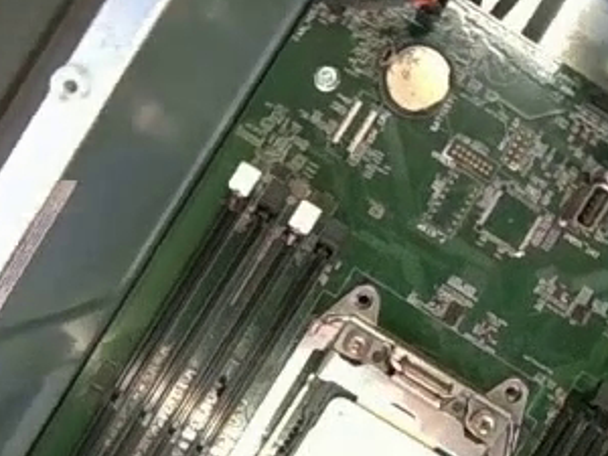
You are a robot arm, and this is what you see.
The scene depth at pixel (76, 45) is 4 inches.
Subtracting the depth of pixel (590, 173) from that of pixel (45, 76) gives -6 inches.
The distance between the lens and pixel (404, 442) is 10 inches.
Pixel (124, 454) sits 10 inches from the camera.
